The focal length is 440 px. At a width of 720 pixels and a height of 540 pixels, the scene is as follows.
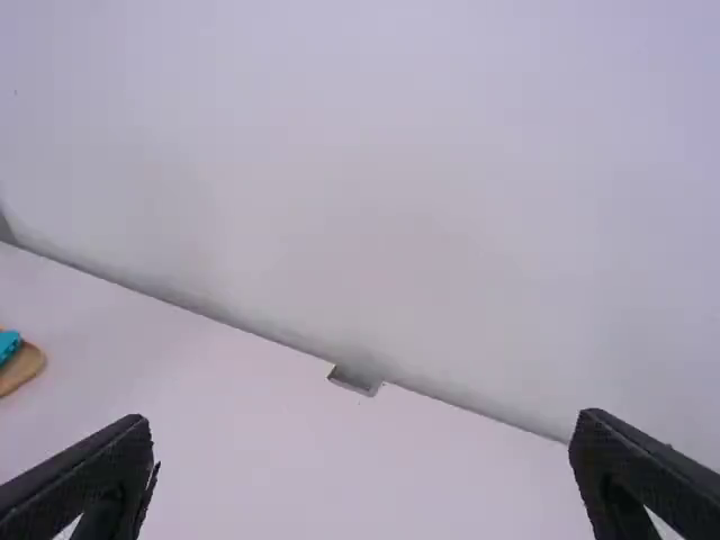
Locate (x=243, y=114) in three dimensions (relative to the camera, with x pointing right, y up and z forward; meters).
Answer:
(-0.131, 0.179, 0.487)

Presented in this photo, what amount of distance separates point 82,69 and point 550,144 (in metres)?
0.570

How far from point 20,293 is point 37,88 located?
1.025 ft

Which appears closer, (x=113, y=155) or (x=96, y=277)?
(x=113, y=155)

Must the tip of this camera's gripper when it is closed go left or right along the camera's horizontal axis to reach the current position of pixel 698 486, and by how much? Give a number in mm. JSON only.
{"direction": "right", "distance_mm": 47}

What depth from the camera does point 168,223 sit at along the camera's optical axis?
2.062 ft

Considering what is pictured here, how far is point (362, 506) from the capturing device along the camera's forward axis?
423 mm

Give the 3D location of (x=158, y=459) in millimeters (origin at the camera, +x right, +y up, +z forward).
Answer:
(-213, -193, 457)

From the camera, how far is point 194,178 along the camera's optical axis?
56.6cm

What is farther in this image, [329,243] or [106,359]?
[106,359]

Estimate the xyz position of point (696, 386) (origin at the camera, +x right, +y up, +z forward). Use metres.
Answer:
(0.317, -0.105, 0.412)

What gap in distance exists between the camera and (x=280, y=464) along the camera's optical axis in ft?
1.502

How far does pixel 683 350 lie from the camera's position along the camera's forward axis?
0.402m

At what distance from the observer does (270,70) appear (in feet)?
1.474

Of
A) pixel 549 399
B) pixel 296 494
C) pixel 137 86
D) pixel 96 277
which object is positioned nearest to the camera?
pixel 296 494

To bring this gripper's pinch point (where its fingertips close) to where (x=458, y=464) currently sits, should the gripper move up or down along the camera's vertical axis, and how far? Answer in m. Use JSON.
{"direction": "down", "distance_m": 0.165}

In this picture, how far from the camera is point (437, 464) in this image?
463mm

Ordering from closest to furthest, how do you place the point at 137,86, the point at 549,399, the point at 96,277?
the point at 549,399 < the point at 137,86 < the point at 96,277

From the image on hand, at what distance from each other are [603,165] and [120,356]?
59.8 centimetres

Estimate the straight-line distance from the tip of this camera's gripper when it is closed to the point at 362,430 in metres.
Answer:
0.425

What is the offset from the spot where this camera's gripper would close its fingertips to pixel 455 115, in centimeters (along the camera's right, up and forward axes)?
(8.3, 17.8, 29.9)

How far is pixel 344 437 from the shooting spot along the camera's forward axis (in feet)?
1.601

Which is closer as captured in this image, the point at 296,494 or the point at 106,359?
the point at 296,494

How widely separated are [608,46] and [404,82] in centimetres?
16.3

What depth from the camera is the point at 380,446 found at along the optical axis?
480 mm

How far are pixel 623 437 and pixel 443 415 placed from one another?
0.463 meters

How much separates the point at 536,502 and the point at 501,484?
1.38 inches
